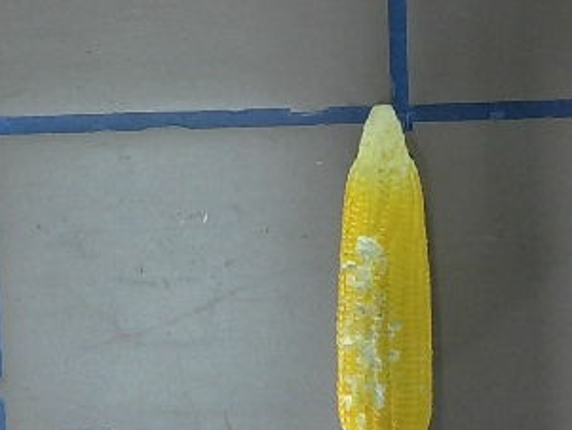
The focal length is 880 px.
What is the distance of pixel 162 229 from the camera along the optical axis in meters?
0.503

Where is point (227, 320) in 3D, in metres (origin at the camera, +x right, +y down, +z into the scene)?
(-0.034, 0.060, 0.514)

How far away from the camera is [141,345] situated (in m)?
0.518

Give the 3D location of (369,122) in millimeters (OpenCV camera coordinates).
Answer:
(46, -50, 478)

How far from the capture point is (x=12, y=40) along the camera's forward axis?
482mm

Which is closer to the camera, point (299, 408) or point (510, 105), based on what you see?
point (510, 105)

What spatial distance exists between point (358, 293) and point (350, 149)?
8.0cm

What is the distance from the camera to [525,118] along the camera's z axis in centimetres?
48.4

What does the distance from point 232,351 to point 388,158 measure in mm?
145

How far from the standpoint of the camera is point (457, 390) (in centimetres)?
52.0

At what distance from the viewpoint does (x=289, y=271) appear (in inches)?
19.97

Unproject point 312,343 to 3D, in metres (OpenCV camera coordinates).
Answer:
(0.015, 0.073, 0.516)

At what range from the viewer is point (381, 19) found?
0.474 metres

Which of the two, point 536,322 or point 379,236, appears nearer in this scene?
point 379,236

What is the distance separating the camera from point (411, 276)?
48.3 centimetres

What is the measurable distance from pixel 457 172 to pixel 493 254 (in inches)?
2.04

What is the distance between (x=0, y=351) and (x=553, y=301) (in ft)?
1.046

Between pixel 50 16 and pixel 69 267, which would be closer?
pixel 50 16

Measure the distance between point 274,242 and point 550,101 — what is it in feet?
0.568

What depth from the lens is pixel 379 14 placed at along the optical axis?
18.64 inches

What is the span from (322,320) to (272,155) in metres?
0.100
